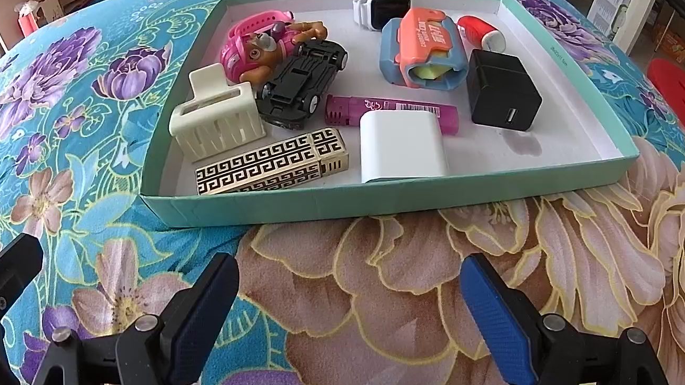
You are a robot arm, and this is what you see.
width of the white charger at [399, 142], in meters?
about 0.040 metres

Tell me the distance from the viewpoint to the white charger at [399, 142]. Measure in meters.
about 0.151 metres

